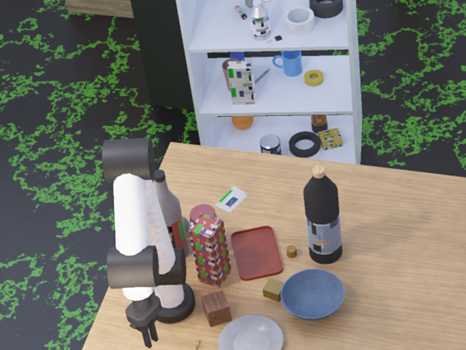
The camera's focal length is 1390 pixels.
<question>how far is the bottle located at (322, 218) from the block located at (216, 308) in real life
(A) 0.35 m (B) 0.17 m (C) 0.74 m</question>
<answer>A</answer>
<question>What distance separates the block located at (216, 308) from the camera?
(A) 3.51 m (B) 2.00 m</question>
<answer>A</answer>
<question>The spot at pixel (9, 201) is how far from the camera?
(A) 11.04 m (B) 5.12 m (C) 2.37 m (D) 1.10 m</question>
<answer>B</answer>
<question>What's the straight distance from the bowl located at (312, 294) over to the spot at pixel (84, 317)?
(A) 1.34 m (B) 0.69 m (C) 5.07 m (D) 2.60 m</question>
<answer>A</answer>
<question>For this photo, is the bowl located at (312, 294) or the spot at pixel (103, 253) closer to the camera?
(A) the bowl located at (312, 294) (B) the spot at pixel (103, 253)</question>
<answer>A</answer>
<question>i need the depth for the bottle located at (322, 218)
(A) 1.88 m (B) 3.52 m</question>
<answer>B</answer>
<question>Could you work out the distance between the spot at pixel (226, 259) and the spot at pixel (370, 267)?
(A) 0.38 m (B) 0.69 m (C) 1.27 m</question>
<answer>A</answer>
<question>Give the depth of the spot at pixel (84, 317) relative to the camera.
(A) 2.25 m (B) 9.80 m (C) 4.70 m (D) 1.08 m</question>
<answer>C</answer>
